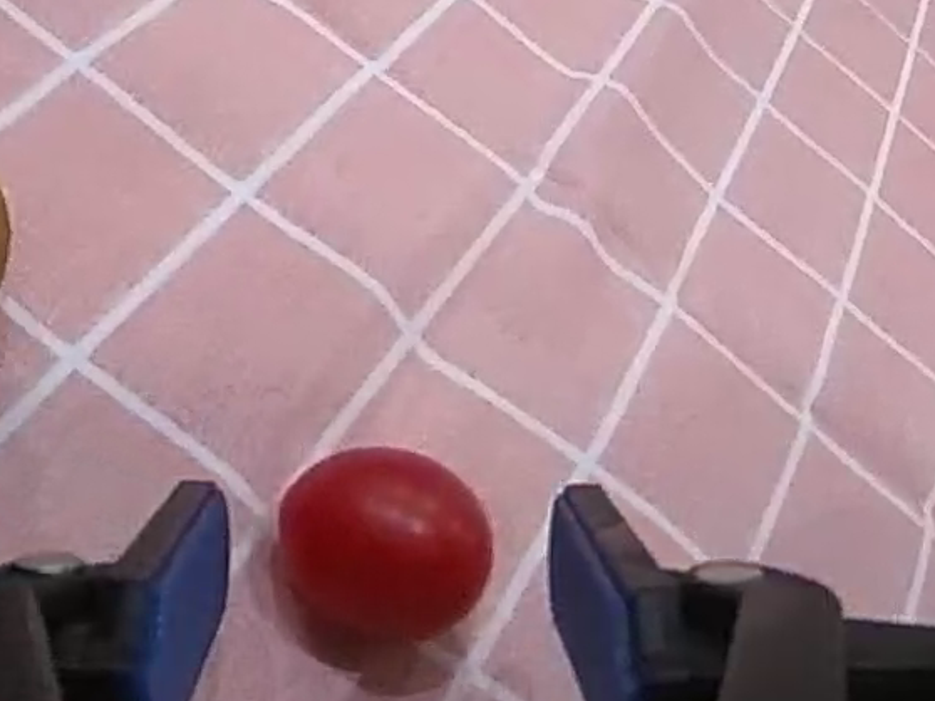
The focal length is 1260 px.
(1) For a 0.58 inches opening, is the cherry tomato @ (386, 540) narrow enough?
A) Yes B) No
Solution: B) No
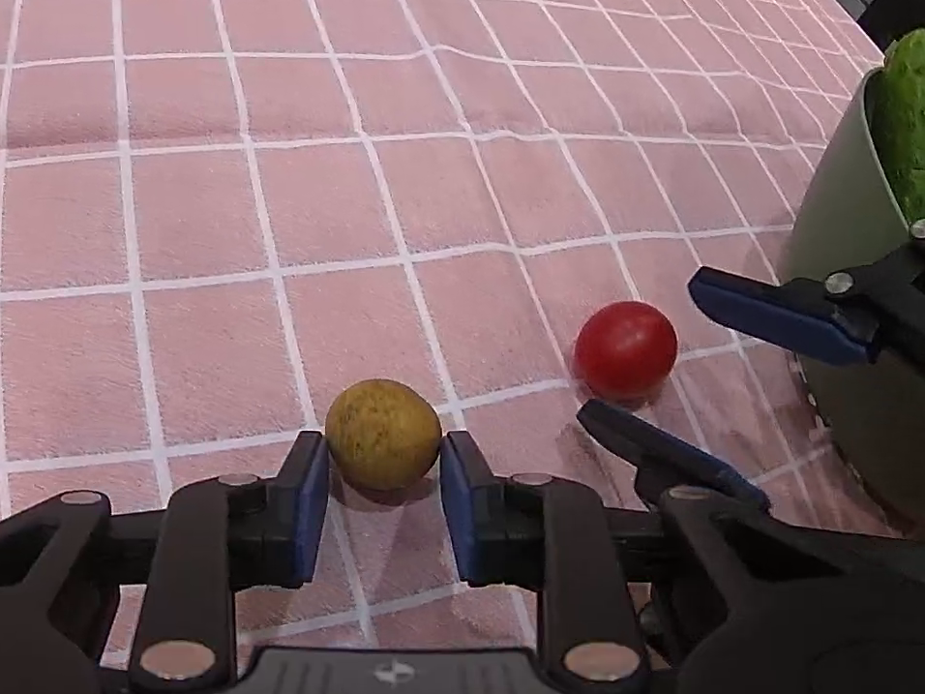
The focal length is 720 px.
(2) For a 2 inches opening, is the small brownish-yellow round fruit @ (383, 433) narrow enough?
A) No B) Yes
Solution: B) Yes
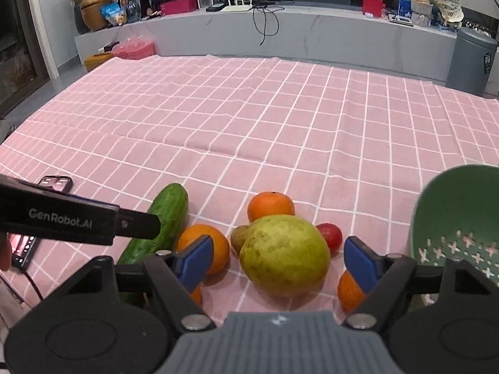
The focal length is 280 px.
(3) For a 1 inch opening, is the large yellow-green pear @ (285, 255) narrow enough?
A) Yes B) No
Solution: B) No
